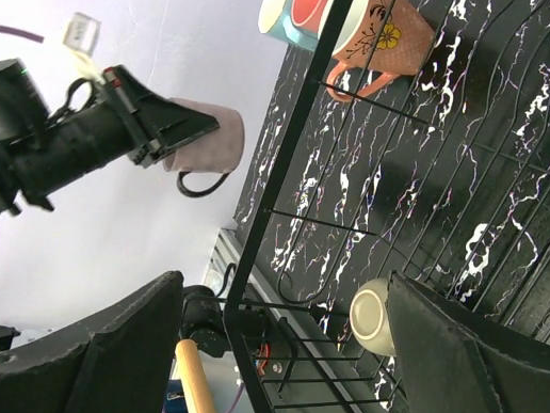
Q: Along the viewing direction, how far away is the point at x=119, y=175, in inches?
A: Roughly 30.8 in from the viewpoint.
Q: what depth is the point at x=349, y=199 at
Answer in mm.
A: About 515 mm from the camera.
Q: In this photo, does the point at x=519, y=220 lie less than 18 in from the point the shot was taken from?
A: yes
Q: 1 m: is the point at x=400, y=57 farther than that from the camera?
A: no
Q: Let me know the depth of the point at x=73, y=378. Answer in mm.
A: Close to 73 mm.
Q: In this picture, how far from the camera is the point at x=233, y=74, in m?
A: 0.786 m or so.
